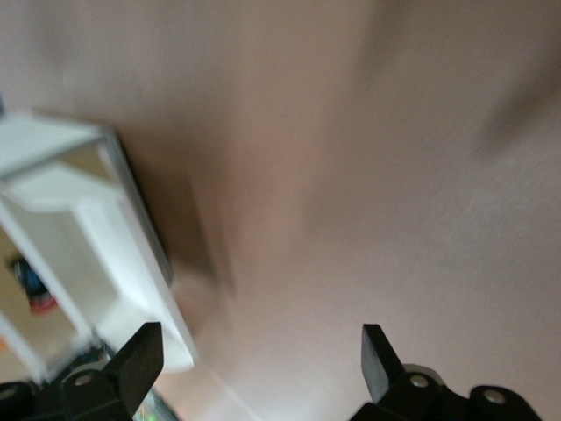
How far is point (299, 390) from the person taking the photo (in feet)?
1.637

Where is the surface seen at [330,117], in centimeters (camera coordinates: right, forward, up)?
(3.3, 23.9, 6.8)

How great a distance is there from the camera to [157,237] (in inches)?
21.79

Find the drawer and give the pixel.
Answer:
(123, 263)

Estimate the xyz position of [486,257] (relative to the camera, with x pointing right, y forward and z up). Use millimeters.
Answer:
(130, 216, -28)

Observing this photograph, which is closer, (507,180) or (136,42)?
(507,180)

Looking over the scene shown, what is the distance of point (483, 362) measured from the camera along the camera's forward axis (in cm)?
25.8

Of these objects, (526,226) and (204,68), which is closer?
(526,226)

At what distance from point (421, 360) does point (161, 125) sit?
35.7 cm

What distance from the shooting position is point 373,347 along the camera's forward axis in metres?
0.131

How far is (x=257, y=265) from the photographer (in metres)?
0.398

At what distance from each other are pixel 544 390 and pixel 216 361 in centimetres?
57.7

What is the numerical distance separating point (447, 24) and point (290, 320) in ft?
1.113

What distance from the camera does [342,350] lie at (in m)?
0.373

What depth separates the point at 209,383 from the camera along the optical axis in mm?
801

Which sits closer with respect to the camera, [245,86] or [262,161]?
[245,86]

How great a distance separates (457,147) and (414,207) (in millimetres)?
51

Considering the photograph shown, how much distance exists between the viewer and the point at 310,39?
21.9 centimetres
